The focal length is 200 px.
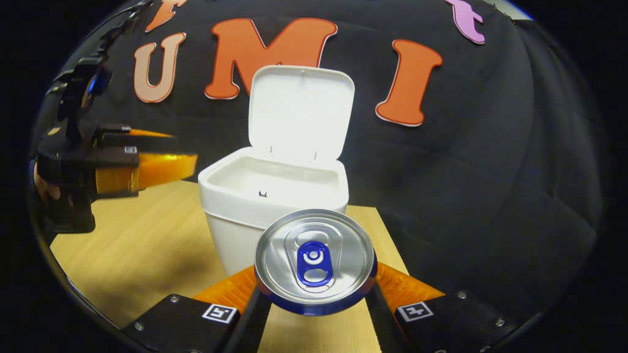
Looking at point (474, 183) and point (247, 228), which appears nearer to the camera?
point (247, 228)

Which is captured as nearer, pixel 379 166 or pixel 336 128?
pixel 336 128

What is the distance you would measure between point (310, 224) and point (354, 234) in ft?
0.069

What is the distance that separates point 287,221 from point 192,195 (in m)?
0.590

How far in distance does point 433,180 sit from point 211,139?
2.439 ft

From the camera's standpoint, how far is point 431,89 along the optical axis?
412 mm

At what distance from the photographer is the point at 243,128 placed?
527 millimetres

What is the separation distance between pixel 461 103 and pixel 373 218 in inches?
19.21

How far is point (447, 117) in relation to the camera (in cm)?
44.5

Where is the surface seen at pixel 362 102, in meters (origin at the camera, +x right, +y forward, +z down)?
(0.130, 0.477, -0.225)

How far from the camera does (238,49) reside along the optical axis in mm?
384

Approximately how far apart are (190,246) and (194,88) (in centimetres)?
49.6

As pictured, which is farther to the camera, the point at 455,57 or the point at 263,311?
the point at 455,57

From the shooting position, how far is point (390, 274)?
0.313 ft

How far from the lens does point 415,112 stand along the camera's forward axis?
0.474 metres

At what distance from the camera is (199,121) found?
1.699ft

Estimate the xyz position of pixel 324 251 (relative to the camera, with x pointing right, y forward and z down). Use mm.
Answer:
(4, 76, 35)

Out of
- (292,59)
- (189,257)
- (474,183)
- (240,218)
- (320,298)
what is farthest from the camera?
(474,183)

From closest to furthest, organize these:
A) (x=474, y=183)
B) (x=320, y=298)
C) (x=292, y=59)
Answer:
(x=320, y=298) → (x=292, y=59) → (x=474, y=183)

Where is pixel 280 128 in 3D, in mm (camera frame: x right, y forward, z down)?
(-65, 361, -104)

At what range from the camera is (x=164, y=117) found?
1.634 feet

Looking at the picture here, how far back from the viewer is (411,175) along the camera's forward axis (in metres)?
0.573

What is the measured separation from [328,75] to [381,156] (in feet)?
1.094
